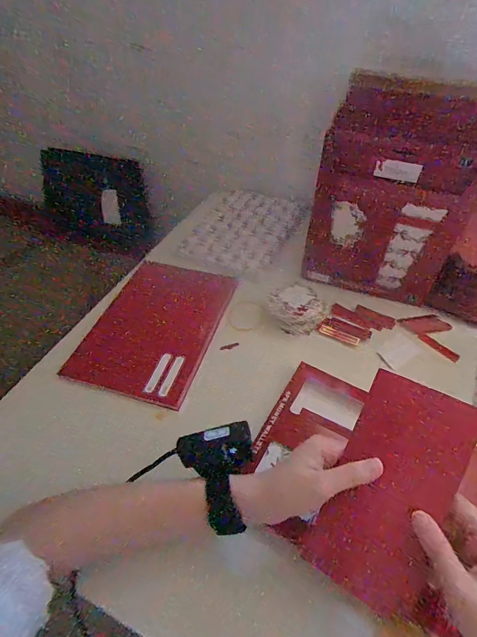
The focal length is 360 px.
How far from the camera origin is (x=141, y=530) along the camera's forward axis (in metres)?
0.339

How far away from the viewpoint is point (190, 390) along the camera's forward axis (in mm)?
482

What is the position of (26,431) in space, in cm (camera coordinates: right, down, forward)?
(-20.1, 10.7, 34.1)

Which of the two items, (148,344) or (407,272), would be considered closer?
(148,344)

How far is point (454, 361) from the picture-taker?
0.509 m

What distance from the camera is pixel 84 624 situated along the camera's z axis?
0.308 meters

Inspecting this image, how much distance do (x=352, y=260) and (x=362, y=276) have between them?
0.104 ft

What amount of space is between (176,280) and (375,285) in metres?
0.318

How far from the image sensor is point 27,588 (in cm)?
29.3

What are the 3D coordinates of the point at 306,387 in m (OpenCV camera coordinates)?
(0.085, 0.086, 0.450)

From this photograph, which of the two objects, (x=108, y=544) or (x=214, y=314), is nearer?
(x=108, y=544)

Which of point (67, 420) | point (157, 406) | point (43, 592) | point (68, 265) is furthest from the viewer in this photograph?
point (157, 406)

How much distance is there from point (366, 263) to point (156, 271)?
0.323 m

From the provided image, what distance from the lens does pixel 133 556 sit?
0.333 m

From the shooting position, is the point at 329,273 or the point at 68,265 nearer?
the point at 68,265

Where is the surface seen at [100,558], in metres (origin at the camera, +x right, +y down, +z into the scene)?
(-0.123, 0.215, 0.323)

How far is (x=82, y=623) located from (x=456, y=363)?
1.710 feet

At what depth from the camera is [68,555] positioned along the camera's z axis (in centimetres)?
31.1

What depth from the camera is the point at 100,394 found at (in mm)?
402

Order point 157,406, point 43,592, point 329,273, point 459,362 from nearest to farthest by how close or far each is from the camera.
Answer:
1. point 43,592
2. point 157,406
3. point 459,362
4. point 329,273

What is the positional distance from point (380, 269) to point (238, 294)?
0.749 feet

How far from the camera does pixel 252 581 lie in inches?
13.61

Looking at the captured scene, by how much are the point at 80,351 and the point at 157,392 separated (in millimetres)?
125
